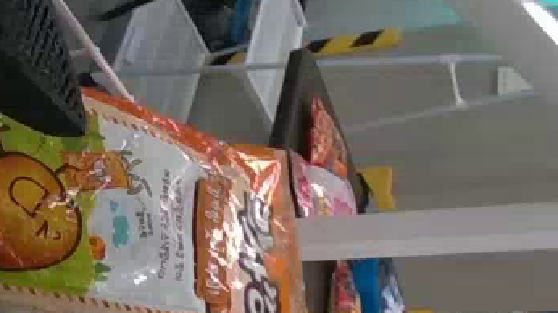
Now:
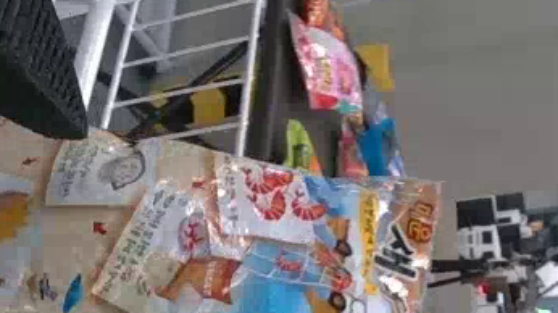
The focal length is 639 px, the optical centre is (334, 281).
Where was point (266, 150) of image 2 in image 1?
hidden
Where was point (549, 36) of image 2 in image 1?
[550, 174]
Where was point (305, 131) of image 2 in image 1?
hidden
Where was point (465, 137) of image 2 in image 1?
[464, 258]
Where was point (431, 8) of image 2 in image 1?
[436, 138]
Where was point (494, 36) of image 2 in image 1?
[496, 170]
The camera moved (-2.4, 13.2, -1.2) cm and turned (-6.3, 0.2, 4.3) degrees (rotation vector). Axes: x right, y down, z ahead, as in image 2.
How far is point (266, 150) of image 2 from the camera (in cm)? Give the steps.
Match in image 1: hidden, so can't triangulate
Depth ~ 102.0 cm
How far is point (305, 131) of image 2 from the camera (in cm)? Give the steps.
Match in image 1: hidden, so can't triangulate
Depth ~ 111.9 cm
